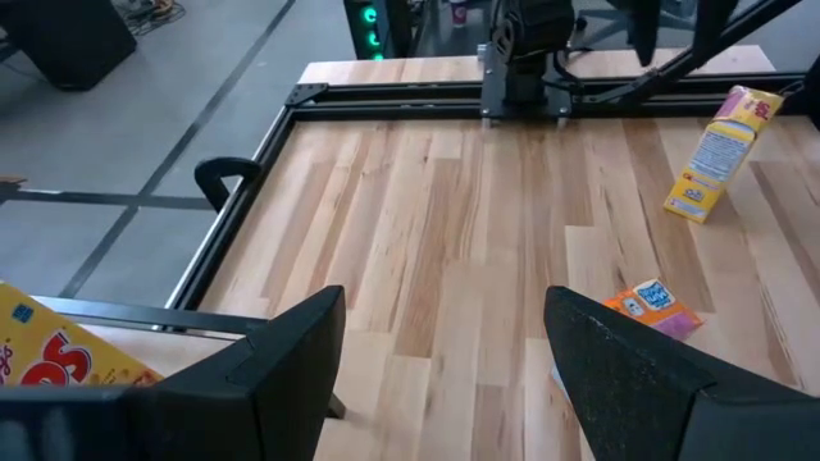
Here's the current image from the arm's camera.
> State which side of the image the orange box at x=654, y=307 should be moved toward to align with the gripper. Format: JSON
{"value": "left"}
> Looking across the image horizontally, which side of the yellow box at x=724, y=154 are the gripper fingers on? Format: JSON
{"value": "left"}
> Looking from the orange box at x=654, y=307 in the image, is the yellow box at x=724, y=154 up or down? Format: JSON
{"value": "up"}
